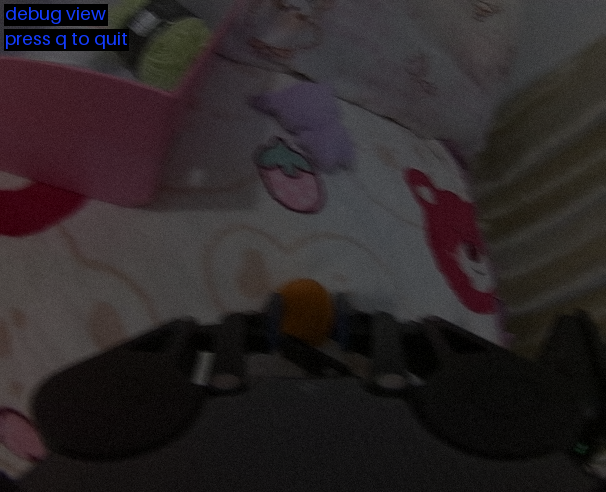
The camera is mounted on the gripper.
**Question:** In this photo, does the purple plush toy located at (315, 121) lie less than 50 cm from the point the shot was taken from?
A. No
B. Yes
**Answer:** B.

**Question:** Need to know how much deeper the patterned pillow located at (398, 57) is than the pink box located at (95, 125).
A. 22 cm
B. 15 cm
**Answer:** A.

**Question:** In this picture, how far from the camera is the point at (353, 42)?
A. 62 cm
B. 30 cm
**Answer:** B.

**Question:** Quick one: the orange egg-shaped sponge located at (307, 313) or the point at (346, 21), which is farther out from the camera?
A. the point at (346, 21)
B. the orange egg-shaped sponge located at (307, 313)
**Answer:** A.

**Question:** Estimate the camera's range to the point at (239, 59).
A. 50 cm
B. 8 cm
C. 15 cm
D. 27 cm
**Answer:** D.

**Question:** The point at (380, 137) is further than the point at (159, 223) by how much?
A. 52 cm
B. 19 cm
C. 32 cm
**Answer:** B.

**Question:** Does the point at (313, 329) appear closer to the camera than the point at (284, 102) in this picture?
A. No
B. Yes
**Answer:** B.

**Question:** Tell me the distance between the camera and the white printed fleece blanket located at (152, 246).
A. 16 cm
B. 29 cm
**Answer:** A.

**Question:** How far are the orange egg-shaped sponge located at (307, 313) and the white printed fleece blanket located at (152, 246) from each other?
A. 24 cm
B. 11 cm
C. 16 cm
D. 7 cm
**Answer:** B.

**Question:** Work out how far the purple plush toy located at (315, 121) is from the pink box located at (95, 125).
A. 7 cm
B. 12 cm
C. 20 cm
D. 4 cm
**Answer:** C.

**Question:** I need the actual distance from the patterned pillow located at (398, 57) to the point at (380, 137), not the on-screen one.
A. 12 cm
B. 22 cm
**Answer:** A.

